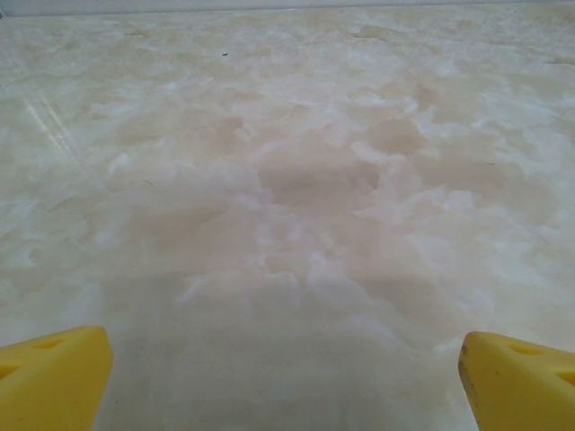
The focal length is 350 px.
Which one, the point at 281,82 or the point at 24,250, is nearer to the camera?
the point at 24,250

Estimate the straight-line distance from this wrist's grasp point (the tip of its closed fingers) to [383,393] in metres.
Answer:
0.07

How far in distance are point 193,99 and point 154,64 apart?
65 millimetres

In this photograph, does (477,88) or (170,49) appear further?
(170,49)

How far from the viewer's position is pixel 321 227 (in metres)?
0.19

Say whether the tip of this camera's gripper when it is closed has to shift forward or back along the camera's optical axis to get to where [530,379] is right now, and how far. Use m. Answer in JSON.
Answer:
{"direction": "back", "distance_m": 0.025}

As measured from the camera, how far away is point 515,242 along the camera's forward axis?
0.595 ft

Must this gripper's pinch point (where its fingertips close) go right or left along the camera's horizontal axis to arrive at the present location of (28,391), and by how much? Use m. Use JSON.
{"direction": "left", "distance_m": 0.049}

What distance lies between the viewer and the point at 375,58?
29.4cm

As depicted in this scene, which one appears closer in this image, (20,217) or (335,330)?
(335,330)

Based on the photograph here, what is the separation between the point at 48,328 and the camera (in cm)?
15.9

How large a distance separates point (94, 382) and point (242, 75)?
249mm

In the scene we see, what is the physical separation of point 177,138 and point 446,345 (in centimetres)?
19.7

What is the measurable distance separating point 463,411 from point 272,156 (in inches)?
6.42

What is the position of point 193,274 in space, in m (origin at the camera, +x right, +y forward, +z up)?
(-0.043, 0.175, -0.028)

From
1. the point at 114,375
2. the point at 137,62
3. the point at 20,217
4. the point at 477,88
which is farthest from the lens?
the point at 137,62

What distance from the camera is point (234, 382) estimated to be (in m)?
0.14

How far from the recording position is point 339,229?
0.619 ft

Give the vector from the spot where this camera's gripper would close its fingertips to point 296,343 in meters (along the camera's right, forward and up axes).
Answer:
(0.006, 0.059, -0.020)

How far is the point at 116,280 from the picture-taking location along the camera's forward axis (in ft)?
0.57

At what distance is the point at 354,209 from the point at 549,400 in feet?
0.45

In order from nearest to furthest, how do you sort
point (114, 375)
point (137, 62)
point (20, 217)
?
1. point (114, 375)
2. point (20, 217)
3. point (137, 62)

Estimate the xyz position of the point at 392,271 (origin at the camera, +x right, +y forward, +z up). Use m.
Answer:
(0.054, 0.173, -0.026)

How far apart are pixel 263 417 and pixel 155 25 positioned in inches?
13.90

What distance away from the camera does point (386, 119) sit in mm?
244

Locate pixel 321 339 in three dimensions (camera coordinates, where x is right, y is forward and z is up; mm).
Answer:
(17, 154, -53)

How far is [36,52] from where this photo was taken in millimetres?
312
